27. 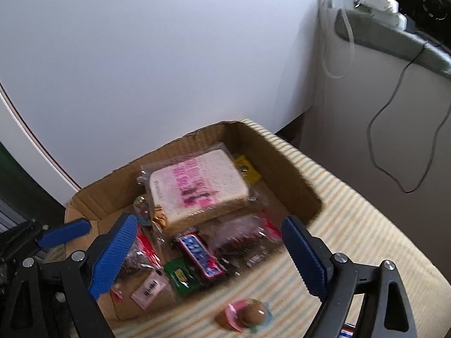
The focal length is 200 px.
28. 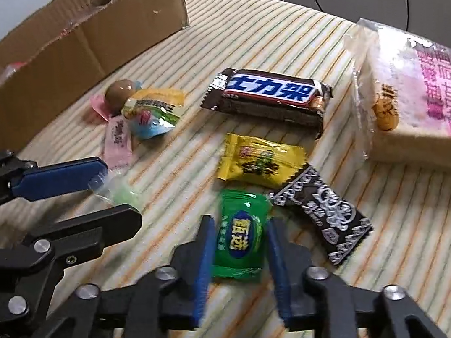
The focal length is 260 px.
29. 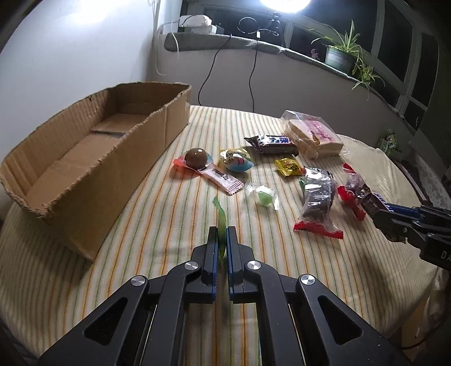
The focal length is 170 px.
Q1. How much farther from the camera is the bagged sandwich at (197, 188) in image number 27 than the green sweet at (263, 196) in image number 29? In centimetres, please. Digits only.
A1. 5.0

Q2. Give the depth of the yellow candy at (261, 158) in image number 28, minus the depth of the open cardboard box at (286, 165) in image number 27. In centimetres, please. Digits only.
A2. -6.1

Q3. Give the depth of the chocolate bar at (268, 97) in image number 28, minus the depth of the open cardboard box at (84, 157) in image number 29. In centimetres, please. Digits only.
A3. -2.7

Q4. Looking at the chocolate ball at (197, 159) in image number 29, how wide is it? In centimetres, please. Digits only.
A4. 2.6

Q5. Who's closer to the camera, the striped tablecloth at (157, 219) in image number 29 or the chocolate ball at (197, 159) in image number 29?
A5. striped tablecloth

